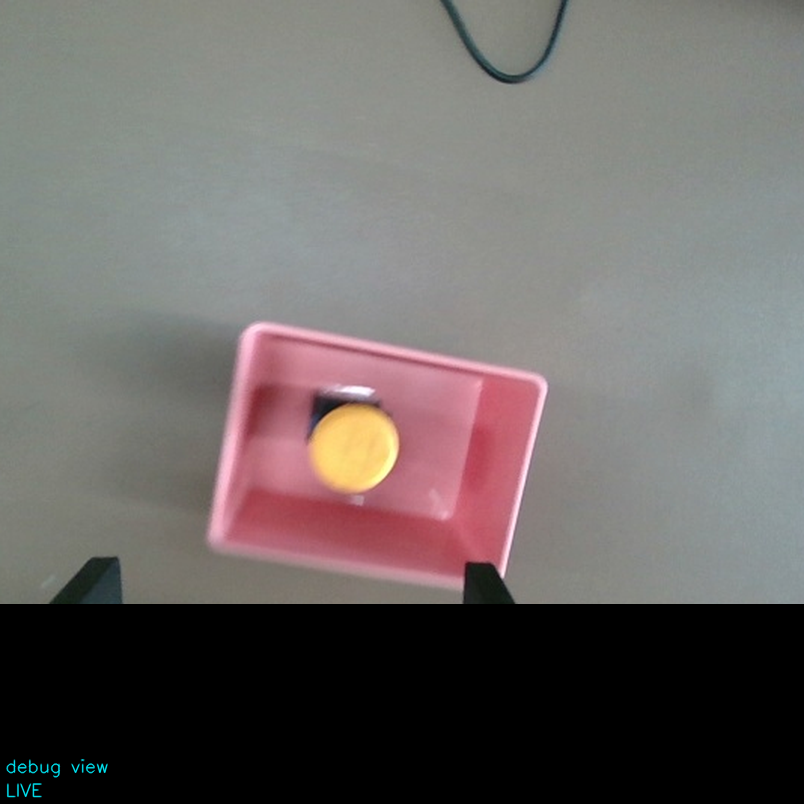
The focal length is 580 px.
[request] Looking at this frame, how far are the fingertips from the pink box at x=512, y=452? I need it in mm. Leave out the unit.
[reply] 164
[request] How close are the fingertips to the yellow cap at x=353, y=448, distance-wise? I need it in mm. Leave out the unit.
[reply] 99
